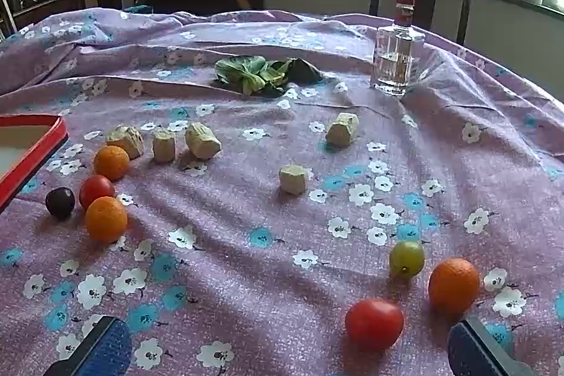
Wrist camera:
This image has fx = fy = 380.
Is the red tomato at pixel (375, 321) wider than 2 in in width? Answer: Nope
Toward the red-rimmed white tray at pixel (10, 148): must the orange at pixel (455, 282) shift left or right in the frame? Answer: left
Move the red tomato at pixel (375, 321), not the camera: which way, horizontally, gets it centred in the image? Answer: left
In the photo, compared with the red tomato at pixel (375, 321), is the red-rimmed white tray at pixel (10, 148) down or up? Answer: up
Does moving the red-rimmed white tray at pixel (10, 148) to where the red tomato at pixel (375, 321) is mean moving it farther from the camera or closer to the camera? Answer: closer
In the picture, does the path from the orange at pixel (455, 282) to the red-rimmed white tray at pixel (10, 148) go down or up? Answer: up
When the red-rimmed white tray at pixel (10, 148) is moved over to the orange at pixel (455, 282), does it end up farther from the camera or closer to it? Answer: closer
